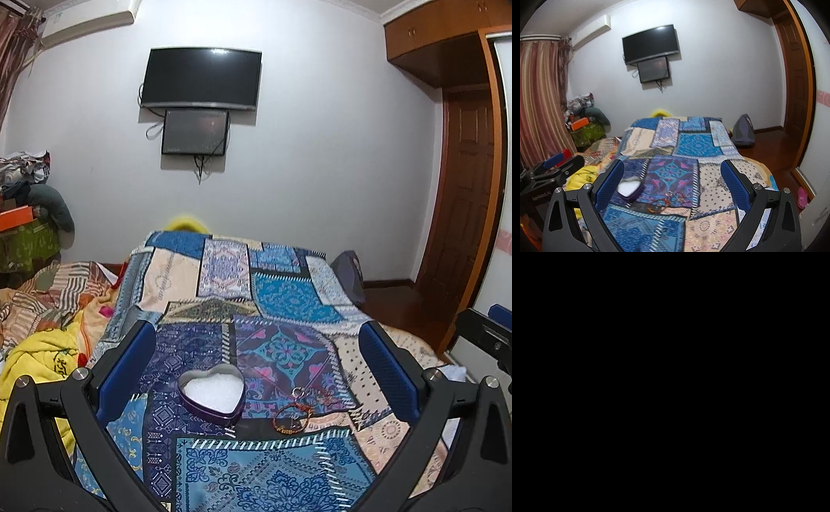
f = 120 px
Query: Tell me how far it is between the tin at (x=630, y=189) and the spot at (x=653, y=44). Use centimetres.
Result: Around 154.8 centimeters
Query: Which is closest to the camera between the tin at (x=630, y=189) and the wall-mounted television at (x=651, y=43)?
Result: The tin
Query: What is the Euclidean distance between the wall-mounted television at (x=651, y=43) and the spot at (x=618, y=117) (centimetres)?
Result: Around 117.5 centimeters
Query: the camera and the spot at (x=653, y=44) less than 81 centimeters apart? (yes/no)
Result: No
